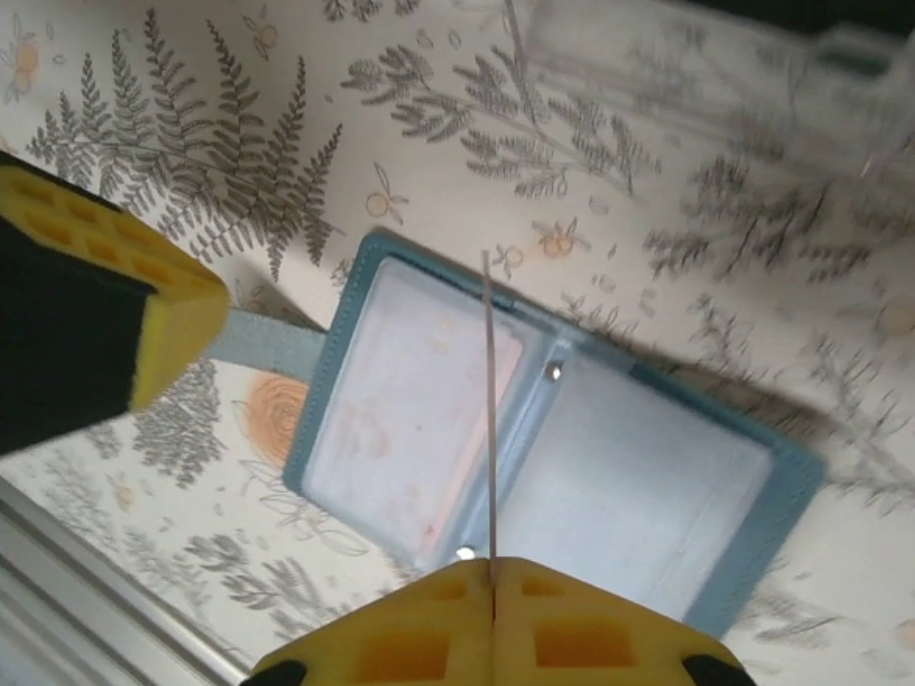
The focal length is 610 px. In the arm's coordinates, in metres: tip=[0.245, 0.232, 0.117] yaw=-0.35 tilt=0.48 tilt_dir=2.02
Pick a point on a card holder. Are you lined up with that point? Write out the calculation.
Card holder: pixel (641, 488)
Where the gripper would land: (595, 448)
Gap right in the image: about 0.013 m
Gap up in the image: about -0.010 m
Image right, in the arm's axes = (cos(yaw), sin(yaw)) = (cos(-0.35), sin(-0.35)) = (0.939, -0.343)
Image up, in the arm's axes = (-sin(yaw), cos(yaw)) = (0.343, 0.939)
Move = gap right * image right + gap up * image up = 0.013 * (0.939, -0.343) + (-0.010) * (0.343, 0.939) = (0.009, -0.014) m
Goal = tip + move = (0.245, 0.232) + (0.009, -0.014) = (0.254, 0.218) m
Distance to move = sqrt(0.009^2 + (-0.014)^2) = 0.017 m
Lined up (within 0.02 m)? 0.017 < 0.02, so yes
